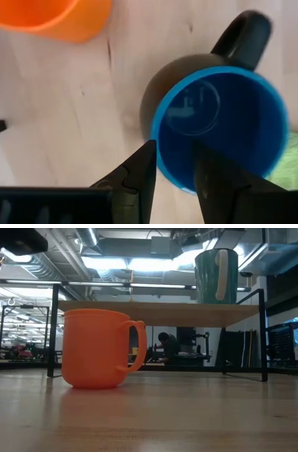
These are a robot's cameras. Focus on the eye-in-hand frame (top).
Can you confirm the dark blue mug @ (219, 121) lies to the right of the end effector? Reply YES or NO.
YES.
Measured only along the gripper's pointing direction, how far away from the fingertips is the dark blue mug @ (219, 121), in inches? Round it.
3
